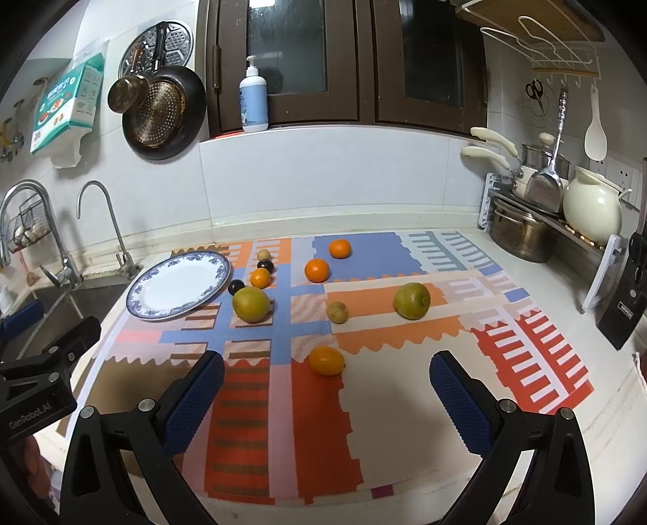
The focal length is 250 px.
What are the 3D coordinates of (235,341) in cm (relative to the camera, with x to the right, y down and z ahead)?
(-11.9, 8.2, 30.0)

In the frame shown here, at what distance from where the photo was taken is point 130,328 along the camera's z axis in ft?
1.012

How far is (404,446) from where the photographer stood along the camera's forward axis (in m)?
0.182

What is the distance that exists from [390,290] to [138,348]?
15.67 inches

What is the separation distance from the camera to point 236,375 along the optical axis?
25.5 centimetres

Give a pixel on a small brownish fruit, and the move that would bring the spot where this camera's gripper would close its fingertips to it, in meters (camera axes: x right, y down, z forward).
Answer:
(337, 312), offset (0.011, 0.007, 0.187)

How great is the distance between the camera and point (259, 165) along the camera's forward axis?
49.1 centimetres

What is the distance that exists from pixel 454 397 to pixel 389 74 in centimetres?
66.7

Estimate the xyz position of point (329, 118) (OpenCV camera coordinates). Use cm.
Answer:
(0.5, -38.1, 50.8)

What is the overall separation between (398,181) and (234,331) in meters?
0.481

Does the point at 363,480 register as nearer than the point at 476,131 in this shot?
Yes

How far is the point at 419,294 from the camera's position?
307 mm

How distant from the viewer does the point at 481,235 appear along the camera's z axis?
1.887 feet

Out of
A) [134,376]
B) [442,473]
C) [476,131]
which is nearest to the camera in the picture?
[442,473]

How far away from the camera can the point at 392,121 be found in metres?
0.519

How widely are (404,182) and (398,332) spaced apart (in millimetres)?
396

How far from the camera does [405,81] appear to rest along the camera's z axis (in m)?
0.460

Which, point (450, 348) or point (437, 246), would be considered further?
point (437, 246)
